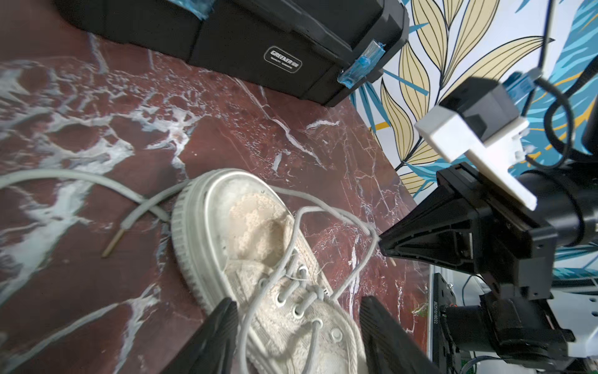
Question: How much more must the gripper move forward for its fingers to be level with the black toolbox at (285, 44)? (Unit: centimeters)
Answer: 23.7 cm.

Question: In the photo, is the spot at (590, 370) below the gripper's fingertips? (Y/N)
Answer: Y.

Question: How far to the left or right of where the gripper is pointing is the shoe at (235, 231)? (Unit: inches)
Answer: 1.8 in left.

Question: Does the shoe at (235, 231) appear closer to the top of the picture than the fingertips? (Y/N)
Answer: Y.

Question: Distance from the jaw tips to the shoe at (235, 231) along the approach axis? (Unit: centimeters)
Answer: 6.2 cm.

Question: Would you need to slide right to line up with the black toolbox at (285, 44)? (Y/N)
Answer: N.

